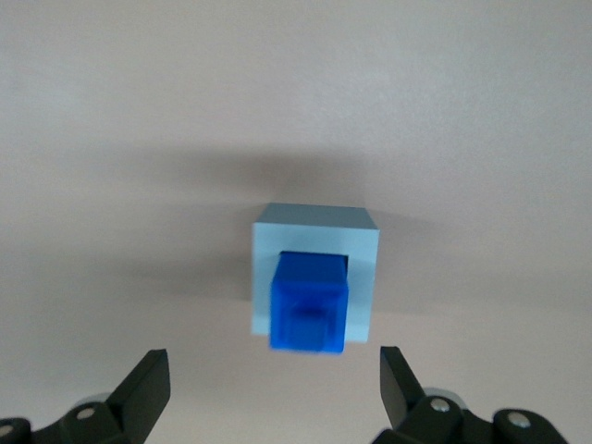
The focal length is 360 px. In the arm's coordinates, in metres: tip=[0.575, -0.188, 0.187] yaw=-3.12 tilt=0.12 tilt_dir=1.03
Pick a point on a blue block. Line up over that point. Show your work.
Blue block: at (309, 286)
Where the gripper would land: (290, 290)
Error right in the image ~ 0.011 m
Error up in the image ~ 0.003 m
Image right, in the arm's axes = (cos(yaw), sin(yaw)) = (cos(-3.12), sin(-3.12)) = (-1.000, -0.022)
Image up, in the arm's axes = (-sin(yaw), cos(yaw)) = (0.022, -1.000)
Move = error right * image right + error up * image up = 0.011 * (-1.000, -0.022) + 0.003 * (0.022, -1.000) = (-0.011, -0.003) m
Goal = tip + move = (0.575, -0.188) + (-0.011, -0.003) = (0.564, -0.191) m
Distance to move = sqrt((-0.011)**2 + (-0.003)**2) = 0.011 m
Lined up before moving (within 0.02 m)? 0.011 < 0.02, so yes
